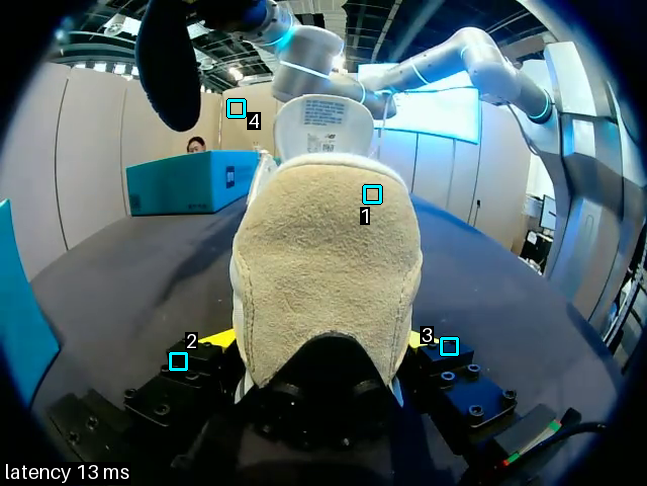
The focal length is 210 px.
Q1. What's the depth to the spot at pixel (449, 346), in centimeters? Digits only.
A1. 7.5

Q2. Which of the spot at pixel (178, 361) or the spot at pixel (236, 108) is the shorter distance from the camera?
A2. spot at pixel (178, 361)

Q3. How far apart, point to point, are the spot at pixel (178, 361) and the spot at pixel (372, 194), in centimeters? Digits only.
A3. 9.8

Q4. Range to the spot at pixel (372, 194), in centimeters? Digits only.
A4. 6.7

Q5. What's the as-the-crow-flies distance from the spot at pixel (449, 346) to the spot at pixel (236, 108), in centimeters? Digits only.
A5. 300.8

